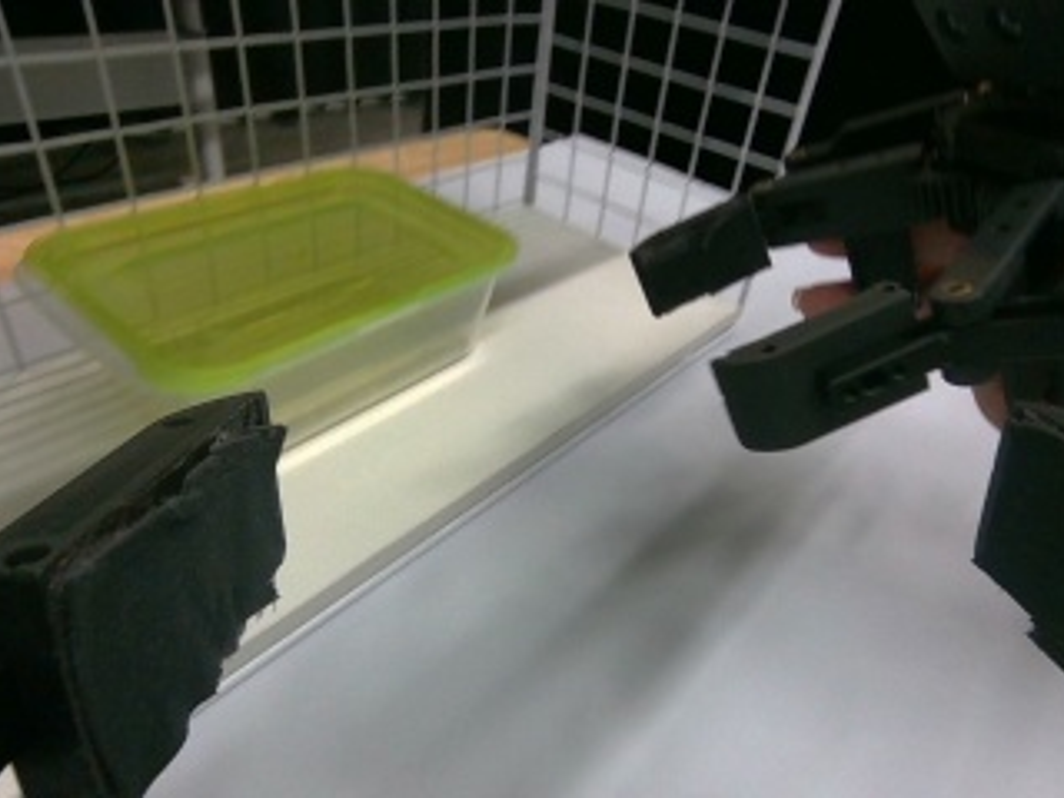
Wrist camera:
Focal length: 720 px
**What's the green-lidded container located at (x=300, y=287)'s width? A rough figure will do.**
I'd put it at 6in.

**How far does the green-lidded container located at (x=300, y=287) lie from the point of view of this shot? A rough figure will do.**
Estimated at 13in.

